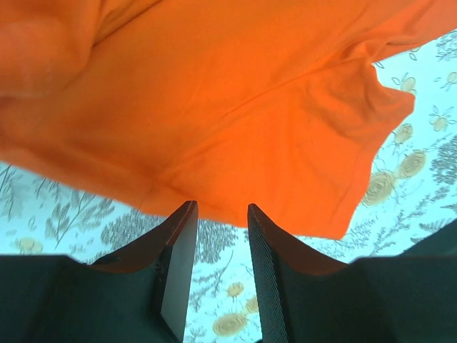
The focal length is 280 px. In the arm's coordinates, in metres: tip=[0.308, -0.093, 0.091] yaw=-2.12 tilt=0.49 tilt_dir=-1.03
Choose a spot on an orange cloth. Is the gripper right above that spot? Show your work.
Orange cloth: pixel (227, 105)
Spot straight below the gripper: (198, 158)
Gap right in the image ≈ 0.022 m
Gap up in the image ≈ 0.039 m
Image right, in the arm's axes = (cos(yaw), sin(yaw)) = (cos(-2.12), sin(-2.12)) = (-0.522, -0.853)
Image up, in the arm's axes = (-sin(yaw), cos(yaw)) = (0.853, -0.522)
Move = gap right · image right + gap up · image up = 0.022 · (-0.522, -0.853) + 0.039 · (0.853, -0.522) = (0.022, -0.039) m
New position = tip + move = (0.308, -0.093) + (0.022, -0.039) = (0.330, -0.132) m
Length of the move = √(0.022² + (-0.039)²) = 0.045 m
Lined up (within 0.02 m)? 0.045 ≥ 0.02, so no
